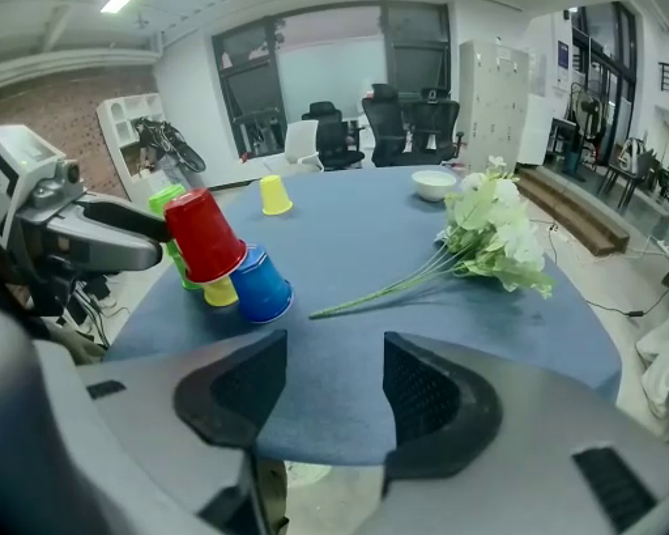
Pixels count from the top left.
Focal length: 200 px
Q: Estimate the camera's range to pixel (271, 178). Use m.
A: About 0.410 m.
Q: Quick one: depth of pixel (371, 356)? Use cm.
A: About 19.4 cm.
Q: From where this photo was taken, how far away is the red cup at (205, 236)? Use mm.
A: About 157 mm.
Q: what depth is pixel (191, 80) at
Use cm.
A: About 184.7 cm.
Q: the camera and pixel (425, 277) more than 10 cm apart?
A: Yes.
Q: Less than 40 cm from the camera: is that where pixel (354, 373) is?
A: Yes.
